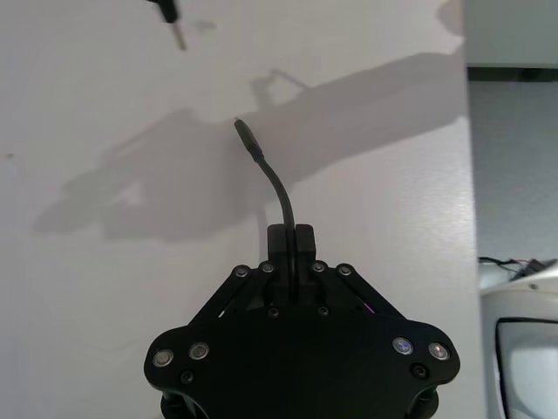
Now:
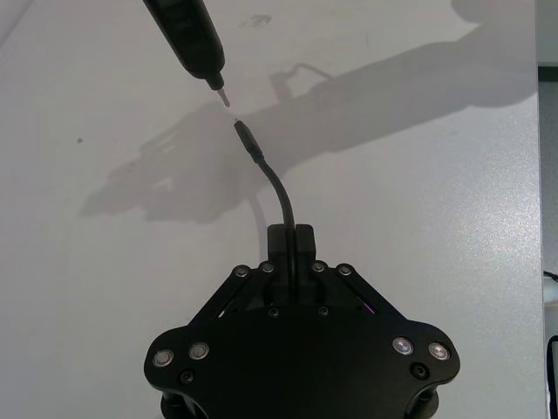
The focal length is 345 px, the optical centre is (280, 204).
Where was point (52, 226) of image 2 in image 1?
out of view
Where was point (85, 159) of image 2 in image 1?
out of view
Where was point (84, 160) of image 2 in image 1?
out of view
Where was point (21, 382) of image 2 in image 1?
out of view
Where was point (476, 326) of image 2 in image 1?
hidden
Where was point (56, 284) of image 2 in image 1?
out of view
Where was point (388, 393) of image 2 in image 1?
on the gripper
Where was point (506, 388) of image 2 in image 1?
hidden
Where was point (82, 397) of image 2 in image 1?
out of view
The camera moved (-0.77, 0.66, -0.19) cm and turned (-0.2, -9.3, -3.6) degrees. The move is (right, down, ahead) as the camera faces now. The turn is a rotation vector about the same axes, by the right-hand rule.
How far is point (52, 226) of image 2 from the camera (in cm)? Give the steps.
Same point in image 1: out of view, so can't triangulate
Estimated depth ≈ 22.6 cm
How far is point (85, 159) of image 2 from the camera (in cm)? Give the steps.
Same point in image 1: out of view, so can't triangulate
Estimated depth ≈ 25.3 cm
